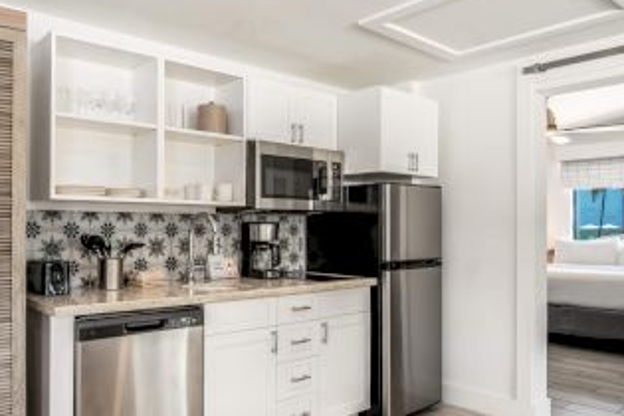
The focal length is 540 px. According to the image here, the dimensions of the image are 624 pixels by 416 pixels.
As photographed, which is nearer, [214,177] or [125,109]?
[125,109]

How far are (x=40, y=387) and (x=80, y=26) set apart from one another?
1961 millimetres

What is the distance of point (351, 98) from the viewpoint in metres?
3.92

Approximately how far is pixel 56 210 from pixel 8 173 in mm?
706

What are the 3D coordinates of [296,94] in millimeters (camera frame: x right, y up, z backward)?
(-127, 742, -3602)

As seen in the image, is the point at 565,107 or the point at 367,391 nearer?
the point at 367,391

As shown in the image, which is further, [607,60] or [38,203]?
[607,60]

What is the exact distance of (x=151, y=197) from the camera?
276 cm

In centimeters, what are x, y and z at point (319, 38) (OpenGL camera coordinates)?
(2, 101, -334)

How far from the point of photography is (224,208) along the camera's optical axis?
336 centimetres

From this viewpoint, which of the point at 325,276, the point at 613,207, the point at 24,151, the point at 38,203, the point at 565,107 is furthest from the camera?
the point at 613,207

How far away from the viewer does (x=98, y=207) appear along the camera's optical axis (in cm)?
276

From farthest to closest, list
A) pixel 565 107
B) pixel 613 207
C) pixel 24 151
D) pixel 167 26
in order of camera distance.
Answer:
pixel 613 207
pixel 565 107
pixel 167 26
pixel 24 151

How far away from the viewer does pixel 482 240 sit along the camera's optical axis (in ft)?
13.0

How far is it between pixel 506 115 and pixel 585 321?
10.4 ft

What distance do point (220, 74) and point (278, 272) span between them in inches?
51.7

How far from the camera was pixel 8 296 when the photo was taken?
1964 millimetres

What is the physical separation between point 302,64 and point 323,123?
45 centimetres

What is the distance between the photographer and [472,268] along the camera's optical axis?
13.1 ft

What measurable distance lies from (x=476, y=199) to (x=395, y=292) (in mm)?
963

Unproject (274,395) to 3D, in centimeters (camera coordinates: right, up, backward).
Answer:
(-22, -104, -289)

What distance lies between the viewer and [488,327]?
3873 millimetres

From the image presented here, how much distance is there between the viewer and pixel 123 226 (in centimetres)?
295
